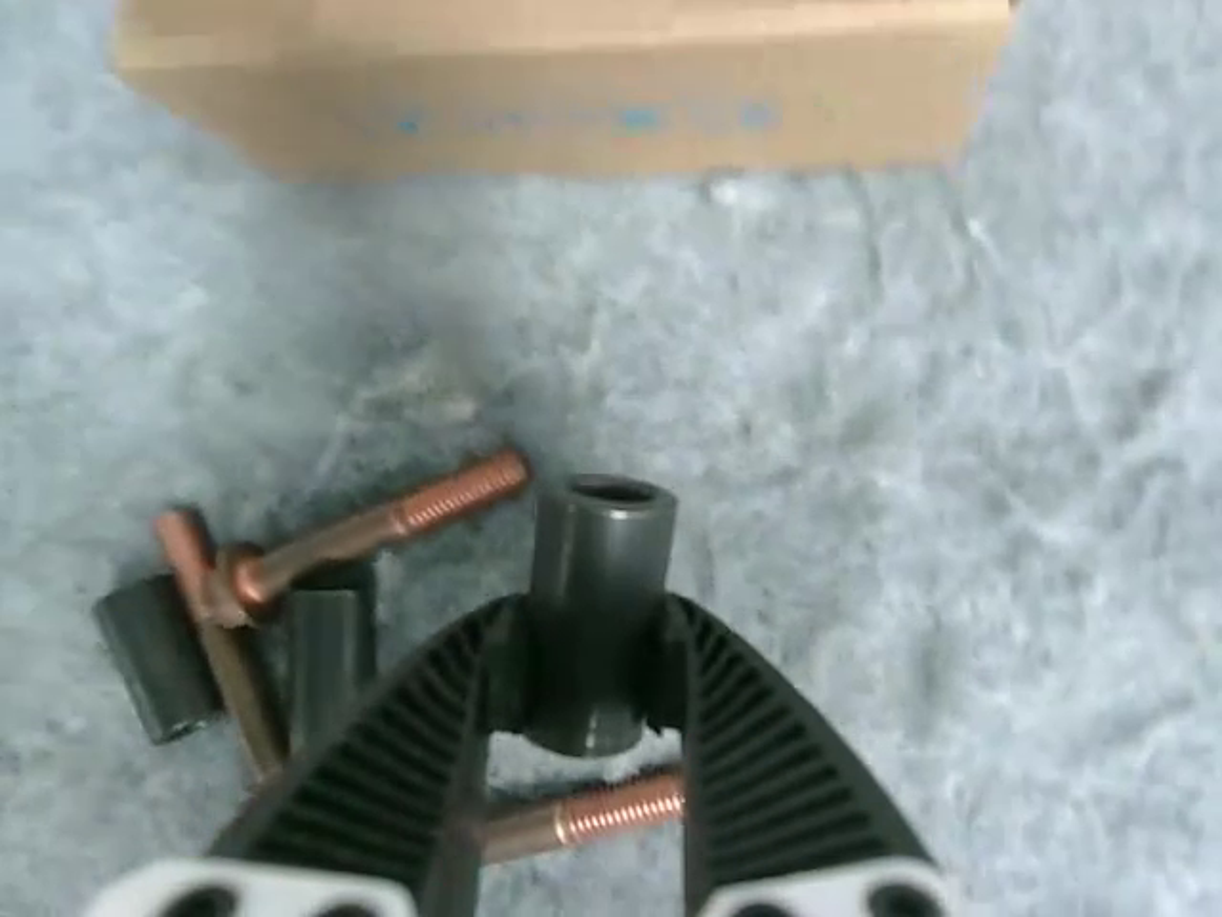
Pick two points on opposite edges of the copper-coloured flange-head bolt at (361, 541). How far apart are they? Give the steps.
True span ≈ 7.4 cm
Edges: (204, 597), (525, 485)
Apparent span = √((525 - 204)² + (597 - 485)²) = 340 px
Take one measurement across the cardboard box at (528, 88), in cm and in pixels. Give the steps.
True span ≈ 14.8 cm
Edges: (140, 88), (982, 88)
Apparent span = 982 - 140 = 842 px
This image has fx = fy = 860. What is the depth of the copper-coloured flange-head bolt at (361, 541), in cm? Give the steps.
Distance from the camera = focal length · true span / apparent span = 860 · 7.4 / 340 = 18.7 cm
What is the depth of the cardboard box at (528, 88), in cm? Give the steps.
Distance from the camera = focal length · true span / apparent span = 860 · 14.8 / 842 = 15.1 cm
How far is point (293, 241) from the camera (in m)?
0.200
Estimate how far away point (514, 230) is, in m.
0.190
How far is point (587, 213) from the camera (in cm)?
18.7
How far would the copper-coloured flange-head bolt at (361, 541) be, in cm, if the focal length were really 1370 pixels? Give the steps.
Distance from the camera = focal length · true span / apparent span = 1370 · 7.4 / 340 = 29.8 cm
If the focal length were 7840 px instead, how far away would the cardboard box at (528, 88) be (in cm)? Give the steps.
Distance from the camera = focal length · true span / apparent span = 7840 · 14.8 / 842 = 137.8 cm
